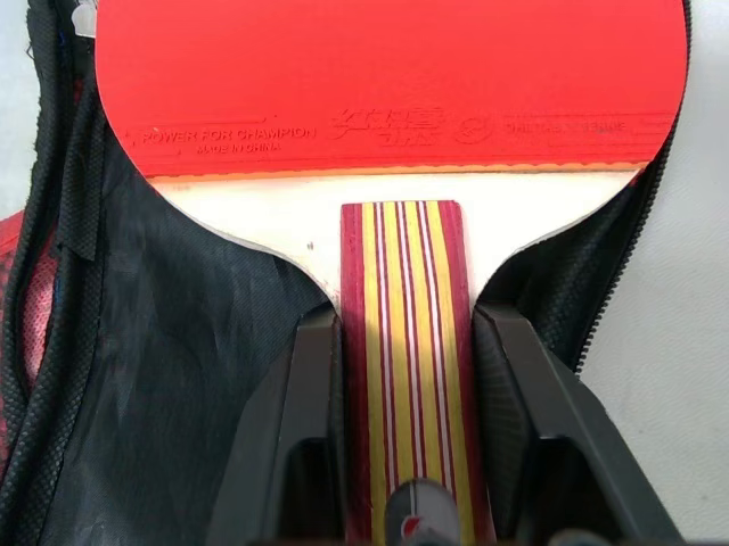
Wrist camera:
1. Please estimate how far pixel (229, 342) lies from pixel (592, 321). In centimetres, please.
around 8.7 cm
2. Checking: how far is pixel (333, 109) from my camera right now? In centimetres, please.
around 10.7 cm
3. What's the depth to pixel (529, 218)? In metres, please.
around 0.099 m
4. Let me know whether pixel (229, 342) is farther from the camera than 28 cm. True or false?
false
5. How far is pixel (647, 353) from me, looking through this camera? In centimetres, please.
around 11.3 cm
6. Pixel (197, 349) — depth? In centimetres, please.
around 11.5 cm
